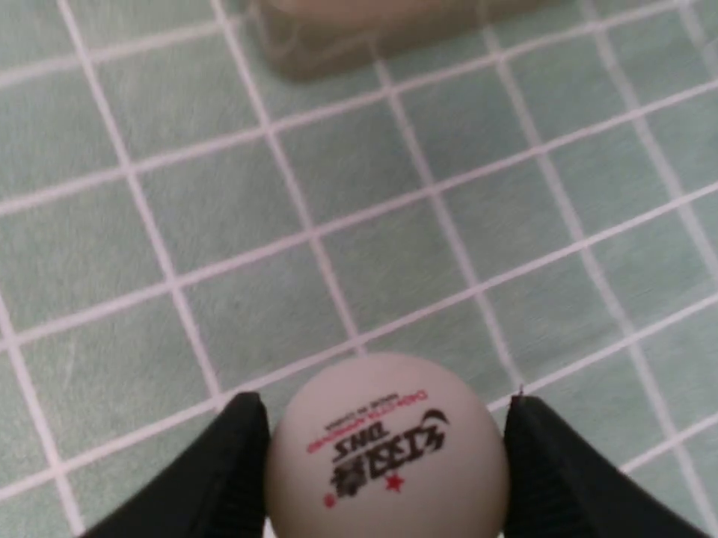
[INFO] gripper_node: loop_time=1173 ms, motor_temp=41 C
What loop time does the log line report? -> 1173 ms
Estimate how far from the lens the logo-printed ball at [388, 447] is. (Unit: centimetres) No need to be exact. -> Measured from the camera, the logo-printed ball at [388, 447] is 10 centimetres away.
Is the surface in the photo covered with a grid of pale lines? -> Yes, pale lines form a grid across the greenish surface.
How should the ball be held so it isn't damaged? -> Gently, with a light even squeeze.
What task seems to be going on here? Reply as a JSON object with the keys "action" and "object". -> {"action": "gripping or picking up", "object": "small pale ball with printed markings"}
Taking 10 centimetres as the threshold, is the spot at pixel [81, 268] beyond it from the camera? Return a boolean. -> true
